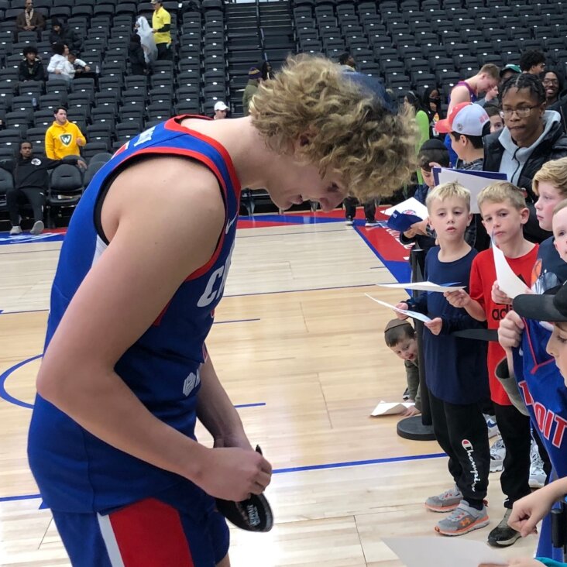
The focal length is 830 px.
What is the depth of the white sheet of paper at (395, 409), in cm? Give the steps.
Opposite edges: (370, 413), (415, 410)
Real span ≈ 24.9 cm
Apparent span = √((415 − 370)² + (413 − 410)²) = 45 px
Depth = focal length × real span ÷ apparent span = 830 × 24.9 ÷ 45 = 459.3 cm
